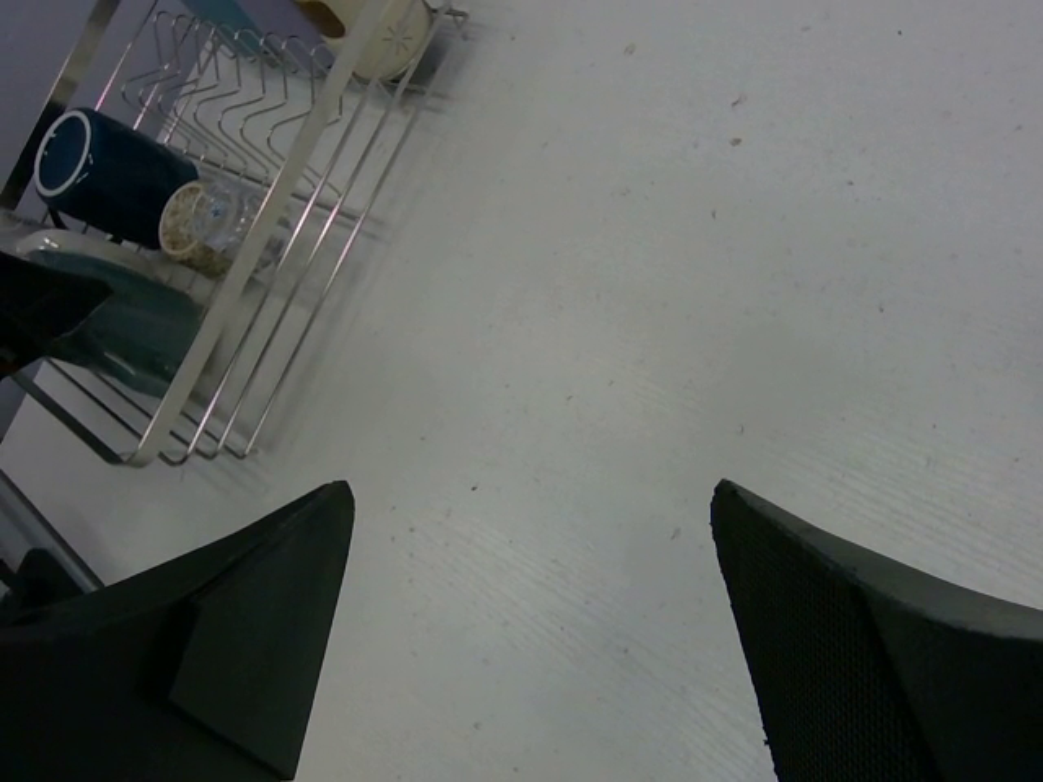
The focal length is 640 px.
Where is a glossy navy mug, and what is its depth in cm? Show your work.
Pixel: (103, 175)
Opposite edges: (88, 222), (134, 130)
Span in pixels = √((134 − 88)² + (222 − 130)²) = 103 px
Physical span ≈ 8.0 cm
Depth = focal length × physical span ÷ span in pixels = 640 × 8.0 ÷ 103 = 49.7 cm
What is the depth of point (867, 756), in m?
0.079
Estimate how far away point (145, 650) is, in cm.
7.0
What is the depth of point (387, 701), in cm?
39.4
